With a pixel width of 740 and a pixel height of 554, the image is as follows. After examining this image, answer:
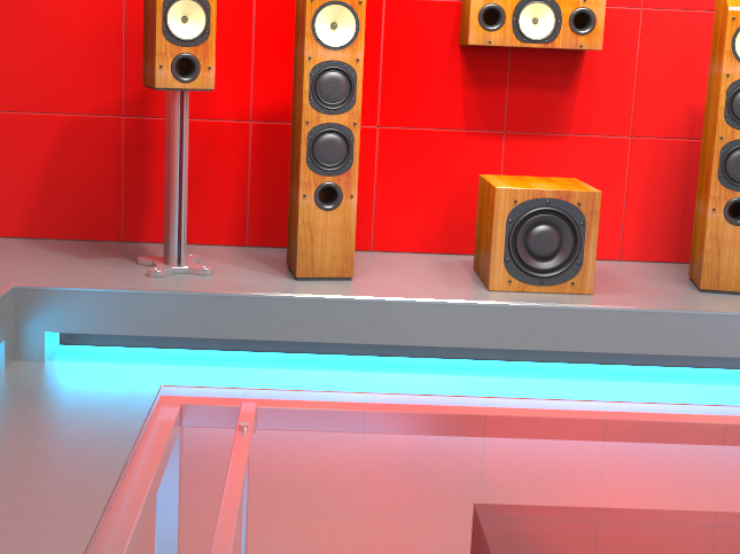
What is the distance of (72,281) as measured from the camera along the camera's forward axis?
334 cm

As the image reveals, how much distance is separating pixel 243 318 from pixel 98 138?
113cm

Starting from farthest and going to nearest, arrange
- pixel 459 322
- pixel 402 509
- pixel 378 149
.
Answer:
pixel 378 149
pixel 459 322
pixel 402 509

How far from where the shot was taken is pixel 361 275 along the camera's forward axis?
3.65 meters

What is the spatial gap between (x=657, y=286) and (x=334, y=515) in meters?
3.11

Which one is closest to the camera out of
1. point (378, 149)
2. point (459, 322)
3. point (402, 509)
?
point (402, 509)

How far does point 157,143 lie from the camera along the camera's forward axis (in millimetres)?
3945

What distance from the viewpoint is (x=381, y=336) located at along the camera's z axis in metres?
3.34

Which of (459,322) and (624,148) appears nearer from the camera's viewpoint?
(459,322)

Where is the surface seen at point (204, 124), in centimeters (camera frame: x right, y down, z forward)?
(-65, -60, 394)

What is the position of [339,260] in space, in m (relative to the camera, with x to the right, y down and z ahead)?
(-0.11, -0.06, 3.53)

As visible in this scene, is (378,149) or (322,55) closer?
(322,55)

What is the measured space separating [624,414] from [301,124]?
8.14 feet

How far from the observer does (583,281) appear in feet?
11.5

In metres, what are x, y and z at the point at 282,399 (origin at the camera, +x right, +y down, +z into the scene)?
(-0.09, 0.13, 1.05)

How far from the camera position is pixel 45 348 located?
330 cm

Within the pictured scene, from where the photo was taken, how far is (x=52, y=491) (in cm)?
238

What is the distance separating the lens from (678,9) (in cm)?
394

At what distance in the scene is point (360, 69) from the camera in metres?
3.40

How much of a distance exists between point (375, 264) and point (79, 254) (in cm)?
111

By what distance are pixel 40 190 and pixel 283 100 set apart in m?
1.03

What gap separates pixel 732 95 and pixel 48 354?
2467mm

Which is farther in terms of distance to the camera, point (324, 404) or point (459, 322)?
point (459, 322)
